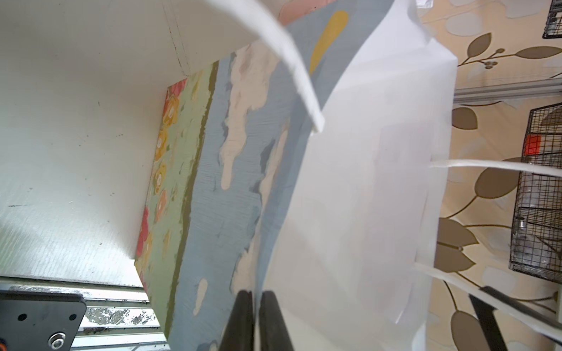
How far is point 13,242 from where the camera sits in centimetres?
19.9

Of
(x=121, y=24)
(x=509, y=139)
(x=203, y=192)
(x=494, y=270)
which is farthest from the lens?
(x=509, y=139)

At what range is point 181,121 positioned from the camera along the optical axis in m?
0.223

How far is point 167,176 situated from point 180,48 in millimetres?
170

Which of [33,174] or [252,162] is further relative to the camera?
[33,174]

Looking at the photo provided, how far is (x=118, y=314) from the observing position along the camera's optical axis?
0.272m

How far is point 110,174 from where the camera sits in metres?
0.251

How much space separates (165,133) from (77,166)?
0.094 meters

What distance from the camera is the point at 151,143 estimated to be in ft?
0.918

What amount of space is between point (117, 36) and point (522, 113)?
41.05 inches

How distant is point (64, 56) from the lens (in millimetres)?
211

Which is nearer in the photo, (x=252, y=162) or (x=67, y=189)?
(x=252, y=162)

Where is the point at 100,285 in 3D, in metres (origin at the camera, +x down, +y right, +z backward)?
(0.118, -0.208, -0.256)

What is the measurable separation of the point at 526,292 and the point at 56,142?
0.989m

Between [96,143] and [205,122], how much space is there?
154mm

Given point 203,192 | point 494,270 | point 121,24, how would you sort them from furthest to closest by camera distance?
point 494,270, point 121,24, point 203,192

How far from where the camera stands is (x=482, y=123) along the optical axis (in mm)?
833

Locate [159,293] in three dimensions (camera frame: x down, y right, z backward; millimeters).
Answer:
(86, -94, -177)

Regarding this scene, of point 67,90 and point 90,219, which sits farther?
point 90,219

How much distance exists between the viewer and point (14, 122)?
0.627ft

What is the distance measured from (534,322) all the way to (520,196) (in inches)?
23.34

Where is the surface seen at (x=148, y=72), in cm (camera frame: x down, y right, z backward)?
(-11.5, -16.0, -26.8)

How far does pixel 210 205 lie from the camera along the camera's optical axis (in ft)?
0.477
